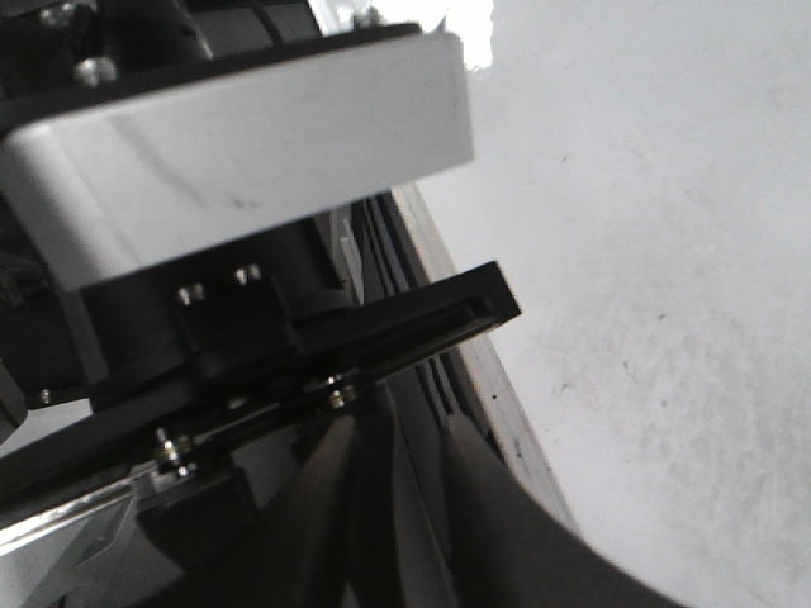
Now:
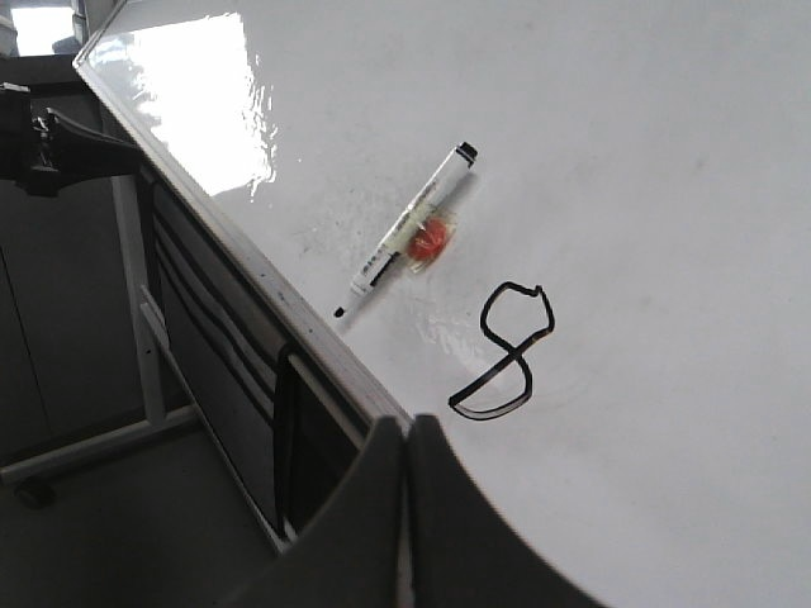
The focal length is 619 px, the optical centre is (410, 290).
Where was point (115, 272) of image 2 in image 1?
hidden
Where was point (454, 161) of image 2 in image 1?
out of view
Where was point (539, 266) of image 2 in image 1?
out of view
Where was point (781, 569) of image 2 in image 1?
out of view
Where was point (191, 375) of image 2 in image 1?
hidden
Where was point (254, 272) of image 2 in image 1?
[481, 387]
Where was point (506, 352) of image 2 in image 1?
out of view
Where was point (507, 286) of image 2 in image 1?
out of view
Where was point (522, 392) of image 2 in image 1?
out of view
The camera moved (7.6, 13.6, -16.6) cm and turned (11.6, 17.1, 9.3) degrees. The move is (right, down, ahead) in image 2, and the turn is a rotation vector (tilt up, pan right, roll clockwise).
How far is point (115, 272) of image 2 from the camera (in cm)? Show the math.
Match in image 1: hidden, so can't triangulate
Depth by eye ≈ 109.2 cm
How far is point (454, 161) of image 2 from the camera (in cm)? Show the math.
Match in image 1: out of view, so can't triangulate
Depth by eye ≈ 40.8 cm
